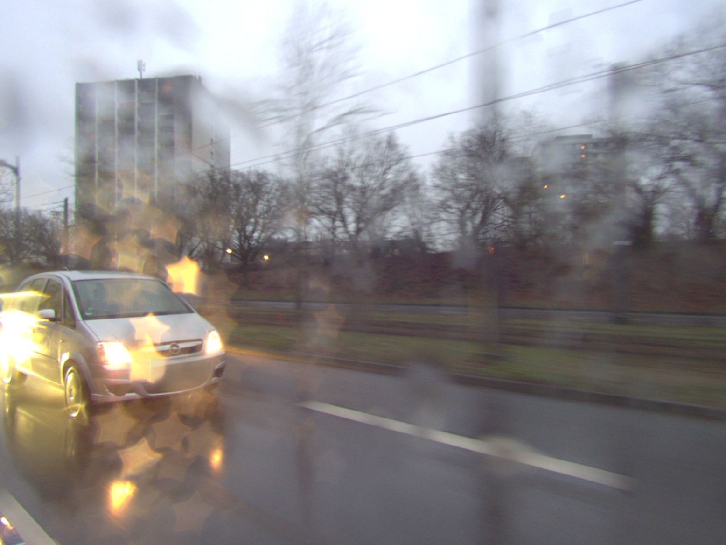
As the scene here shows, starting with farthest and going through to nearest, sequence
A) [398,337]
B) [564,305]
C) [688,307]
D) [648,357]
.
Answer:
[564,305] > [688,307] > [398,337] > [648,357]

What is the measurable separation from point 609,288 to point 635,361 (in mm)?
20744

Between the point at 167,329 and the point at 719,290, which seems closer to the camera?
the point at 167,329

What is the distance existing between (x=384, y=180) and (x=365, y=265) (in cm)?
831

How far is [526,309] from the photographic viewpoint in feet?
80.5

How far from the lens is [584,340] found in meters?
10.1

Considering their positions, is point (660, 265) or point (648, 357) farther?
point (660, 265)

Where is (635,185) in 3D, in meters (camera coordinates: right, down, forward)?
(15.81, -4.94, 27.64)

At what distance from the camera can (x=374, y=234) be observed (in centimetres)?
4135

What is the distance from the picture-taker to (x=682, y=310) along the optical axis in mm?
21471

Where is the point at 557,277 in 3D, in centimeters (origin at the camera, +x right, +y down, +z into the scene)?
(1191, 31, 2896)

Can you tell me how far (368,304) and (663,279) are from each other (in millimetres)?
16659

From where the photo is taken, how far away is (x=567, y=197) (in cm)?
3188

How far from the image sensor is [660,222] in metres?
32.2

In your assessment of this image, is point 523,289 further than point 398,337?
Yes

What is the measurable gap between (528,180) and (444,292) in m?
9.37

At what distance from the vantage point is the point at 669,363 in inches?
288

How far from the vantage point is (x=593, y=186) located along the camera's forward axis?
26.0 meters

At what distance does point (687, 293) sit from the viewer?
23.8 m

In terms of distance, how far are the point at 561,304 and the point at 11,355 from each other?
24763 mm

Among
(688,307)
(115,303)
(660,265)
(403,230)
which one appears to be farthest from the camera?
(403,230)

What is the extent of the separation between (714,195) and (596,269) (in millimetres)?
7453

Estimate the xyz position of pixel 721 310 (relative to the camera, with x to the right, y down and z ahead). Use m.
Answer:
(15.91, 1.66, 21.29)
